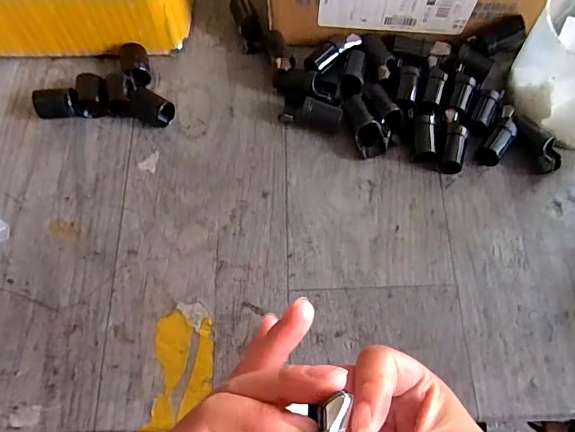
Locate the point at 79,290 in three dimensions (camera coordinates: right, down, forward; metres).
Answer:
(-0.148, 0.055, 0.317)

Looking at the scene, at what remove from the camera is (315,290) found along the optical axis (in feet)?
1.028

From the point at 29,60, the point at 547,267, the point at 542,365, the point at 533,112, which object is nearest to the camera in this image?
the point at 542,365

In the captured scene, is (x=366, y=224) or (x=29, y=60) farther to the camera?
(x=29, y=60)

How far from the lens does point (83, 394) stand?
285mm

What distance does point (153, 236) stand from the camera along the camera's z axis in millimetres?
336

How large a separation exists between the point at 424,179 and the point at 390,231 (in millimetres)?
56

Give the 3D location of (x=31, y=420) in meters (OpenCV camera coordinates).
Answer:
(-0.166, 0.133, 0.279)

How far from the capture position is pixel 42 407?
282mm

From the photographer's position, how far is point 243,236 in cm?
33.4

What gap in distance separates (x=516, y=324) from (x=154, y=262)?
0.271 metres

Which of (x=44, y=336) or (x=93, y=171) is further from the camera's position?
(x=93, y=171)

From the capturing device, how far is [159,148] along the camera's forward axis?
1.214 ft

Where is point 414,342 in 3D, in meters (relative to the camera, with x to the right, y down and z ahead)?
(0.091, 0.091, 0.295)

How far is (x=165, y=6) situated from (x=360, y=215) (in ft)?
0.744

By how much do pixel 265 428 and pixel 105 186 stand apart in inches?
10.26

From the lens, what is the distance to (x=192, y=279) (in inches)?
12.60

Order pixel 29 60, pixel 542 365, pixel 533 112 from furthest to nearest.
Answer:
pixel 29 60
pixel 533 112
pixel 542 365

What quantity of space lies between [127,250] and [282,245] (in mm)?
116

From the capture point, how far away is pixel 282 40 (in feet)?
1.344

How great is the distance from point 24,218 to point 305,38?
0.904 ft

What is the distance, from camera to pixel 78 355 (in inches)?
11.67
